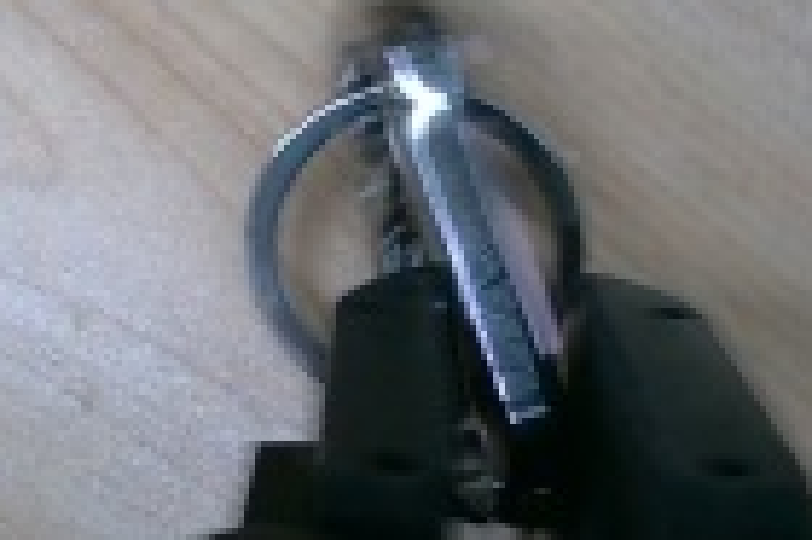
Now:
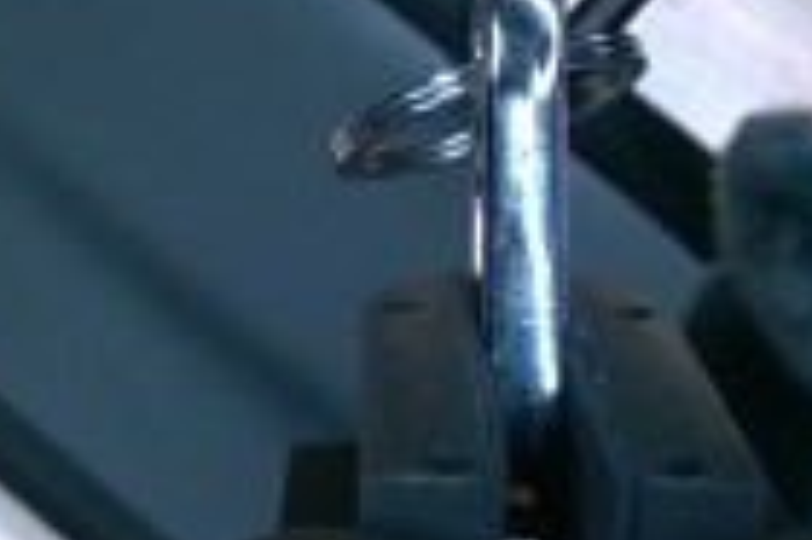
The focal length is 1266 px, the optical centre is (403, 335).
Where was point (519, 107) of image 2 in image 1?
moved
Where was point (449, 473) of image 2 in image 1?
on the gripper
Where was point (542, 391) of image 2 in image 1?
moved
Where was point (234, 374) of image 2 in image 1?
out of view
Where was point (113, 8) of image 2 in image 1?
out of view
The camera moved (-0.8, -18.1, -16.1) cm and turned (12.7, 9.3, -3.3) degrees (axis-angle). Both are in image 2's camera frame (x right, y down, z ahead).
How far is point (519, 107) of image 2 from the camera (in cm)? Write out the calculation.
In image 1: it moved, so can't triangulate
Depth ≈ 9.2 cm
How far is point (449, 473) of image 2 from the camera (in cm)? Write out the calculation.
In image 1: it moves with the camera, so can't triangulate
Depth ≈ 7.8 cm
